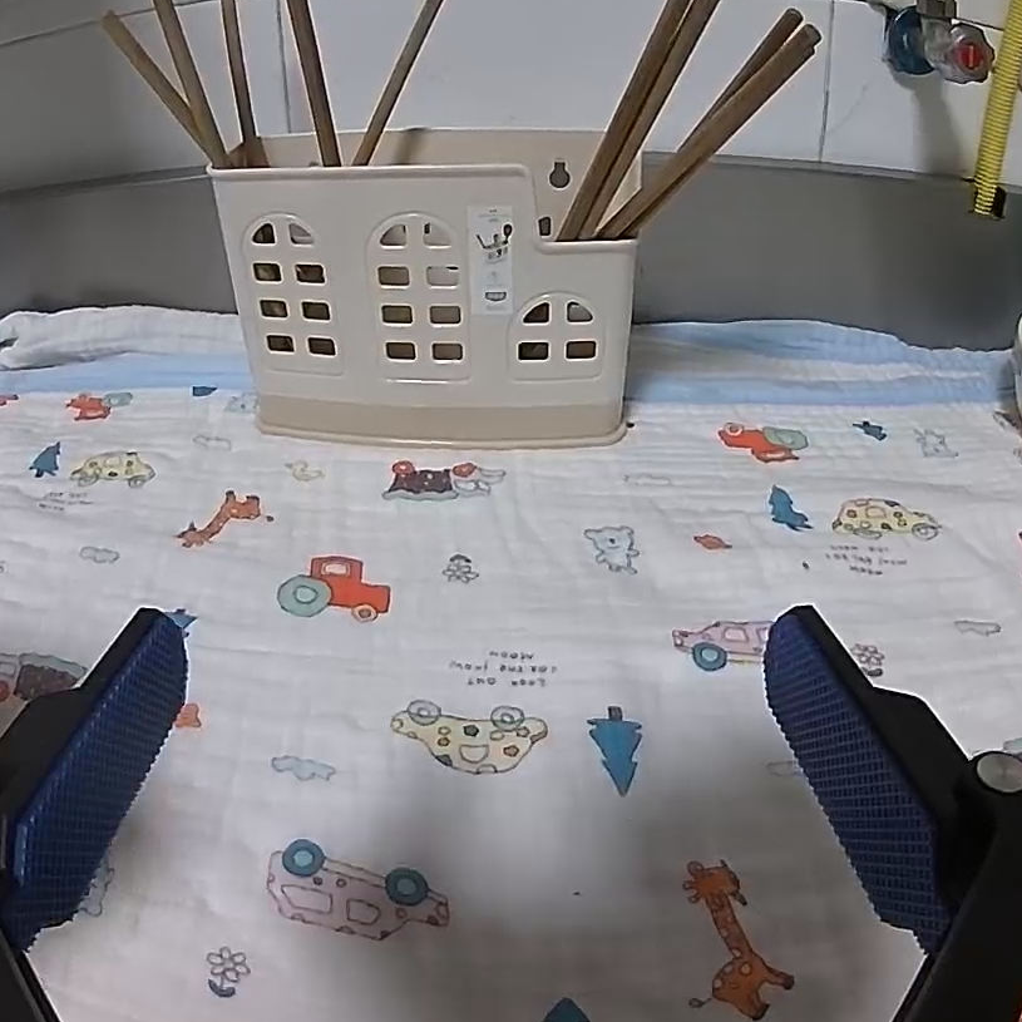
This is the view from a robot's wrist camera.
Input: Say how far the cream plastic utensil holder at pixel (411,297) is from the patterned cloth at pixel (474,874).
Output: That's roughly 237 millimeters.
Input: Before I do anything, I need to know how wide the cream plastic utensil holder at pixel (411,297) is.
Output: The cream plastic utensil holder at pixel (411,297): about 187 millimeters.
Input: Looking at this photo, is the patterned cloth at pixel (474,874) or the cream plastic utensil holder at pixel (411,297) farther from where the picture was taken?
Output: The cream plastic utensil holder is further.
